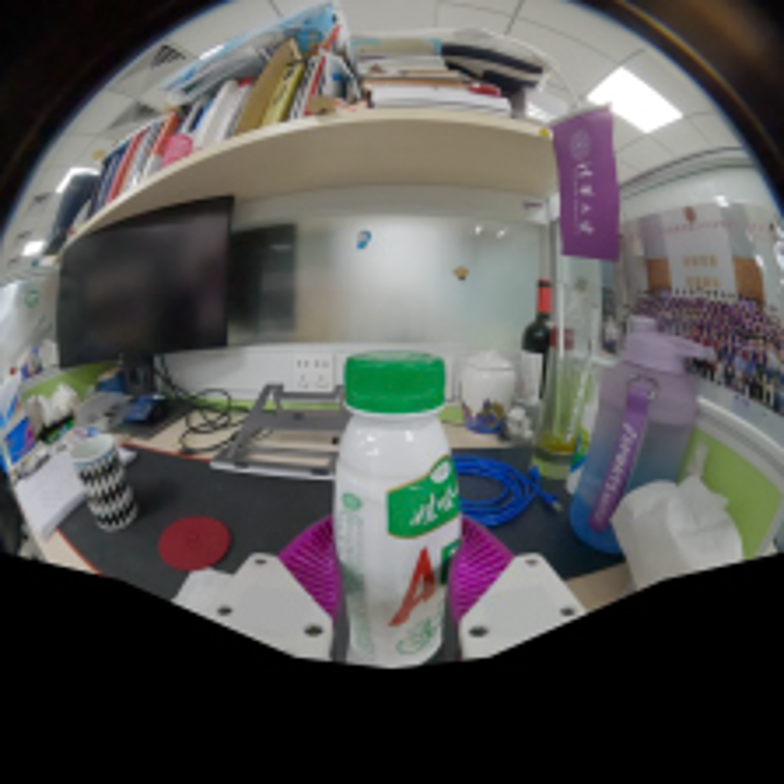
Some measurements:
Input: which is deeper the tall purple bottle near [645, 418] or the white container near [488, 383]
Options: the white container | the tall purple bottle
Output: the white container
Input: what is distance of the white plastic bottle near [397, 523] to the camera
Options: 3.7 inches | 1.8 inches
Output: 3.7 inches
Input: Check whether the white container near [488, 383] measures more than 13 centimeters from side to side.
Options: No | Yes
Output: No
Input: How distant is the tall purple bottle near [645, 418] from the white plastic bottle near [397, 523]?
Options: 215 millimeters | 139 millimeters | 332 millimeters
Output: 215 millimeters
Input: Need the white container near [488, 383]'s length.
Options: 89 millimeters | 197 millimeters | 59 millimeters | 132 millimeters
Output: 132 millimeters
